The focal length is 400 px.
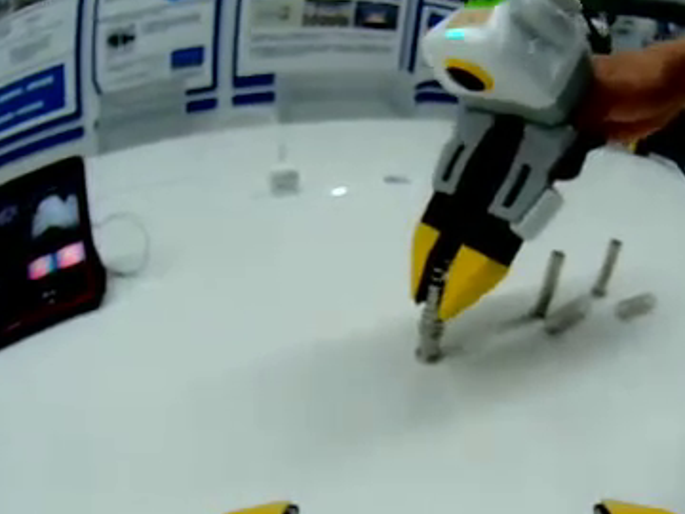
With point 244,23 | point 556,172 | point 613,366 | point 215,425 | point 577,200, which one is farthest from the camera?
point 244,23

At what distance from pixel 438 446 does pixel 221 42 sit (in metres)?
2.153

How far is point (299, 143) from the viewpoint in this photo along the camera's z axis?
834mm

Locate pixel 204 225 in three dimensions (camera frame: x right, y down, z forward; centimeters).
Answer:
(-16.3, -4.0, 45.5)

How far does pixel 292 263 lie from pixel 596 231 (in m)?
0.401

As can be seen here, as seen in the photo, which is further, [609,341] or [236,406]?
[609,341]

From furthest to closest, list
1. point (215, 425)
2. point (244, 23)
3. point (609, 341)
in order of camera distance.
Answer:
point (244, 23) → point (609, 341) → point (215, 425)

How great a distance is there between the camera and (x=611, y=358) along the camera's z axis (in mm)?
246

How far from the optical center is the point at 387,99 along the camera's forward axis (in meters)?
1.154

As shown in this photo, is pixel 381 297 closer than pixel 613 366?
No

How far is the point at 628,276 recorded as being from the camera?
36.1cm

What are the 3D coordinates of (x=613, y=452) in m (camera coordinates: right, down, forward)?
(0.154, 0.111, 0.174)

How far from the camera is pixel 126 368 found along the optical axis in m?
0.251

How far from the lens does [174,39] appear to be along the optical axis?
1.722 m

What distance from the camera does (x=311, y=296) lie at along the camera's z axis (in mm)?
325

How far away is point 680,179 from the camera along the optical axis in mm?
981

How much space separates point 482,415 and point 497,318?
0.103 meters

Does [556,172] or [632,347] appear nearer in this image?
[556,172]

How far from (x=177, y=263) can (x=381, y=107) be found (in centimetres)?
93.4

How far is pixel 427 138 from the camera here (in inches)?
36.23

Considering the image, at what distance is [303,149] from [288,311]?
536 mm

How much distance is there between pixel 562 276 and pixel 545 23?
0.279 meters

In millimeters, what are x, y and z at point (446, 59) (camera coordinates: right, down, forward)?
(44, -98, 177)
